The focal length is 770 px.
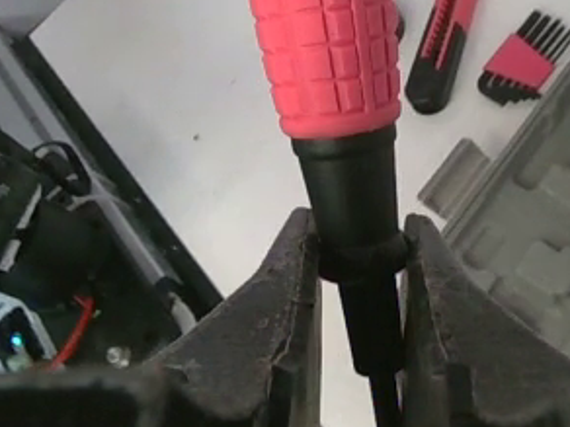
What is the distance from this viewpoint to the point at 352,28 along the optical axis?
0.351 ft

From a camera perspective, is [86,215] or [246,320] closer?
[246,320]

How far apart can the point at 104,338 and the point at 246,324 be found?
0.412 meters

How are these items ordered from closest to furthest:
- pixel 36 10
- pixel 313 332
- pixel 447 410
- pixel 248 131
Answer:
pixel 447 410 < pixel 313 332 < pixel 248 131 < pixel 36 10

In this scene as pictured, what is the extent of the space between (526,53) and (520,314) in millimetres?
153

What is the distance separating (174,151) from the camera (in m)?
0.534

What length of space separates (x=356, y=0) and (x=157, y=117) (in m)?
0.461

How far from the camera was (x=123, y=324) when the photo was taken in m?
0.483

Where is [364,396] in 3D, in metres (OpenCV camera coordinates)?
(0.041, 0.093, 0.399)

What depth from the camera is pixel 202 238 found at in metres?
0.492

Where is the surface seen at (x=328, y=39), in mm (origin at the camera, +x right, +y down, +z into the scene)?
(6, -25, 107)

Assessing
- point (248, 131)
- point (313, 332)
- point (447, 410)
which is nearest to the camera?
point (447, 410)

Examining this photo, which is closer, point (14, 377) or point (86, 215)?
point (14, 377)

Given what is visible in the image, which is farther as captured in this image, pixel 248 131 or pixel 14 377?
pixel 248 131

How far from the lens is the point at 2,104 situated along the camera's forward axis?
2.130ft

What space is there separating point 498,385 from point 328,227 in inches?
2.14

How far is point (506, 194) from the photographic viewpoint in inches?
15.29

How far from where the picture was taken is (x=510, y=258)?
0.375 metres

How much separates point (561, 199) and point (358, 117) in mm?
281

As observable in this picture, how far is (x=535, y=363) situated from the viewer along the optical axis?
7.8 cm

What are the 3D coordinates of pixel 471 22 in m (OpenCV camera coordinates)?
(0.115, -0.118, 0.452)

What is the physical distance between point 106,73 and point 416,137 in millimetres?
277

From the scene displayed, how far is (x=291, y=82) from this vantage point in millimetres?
112
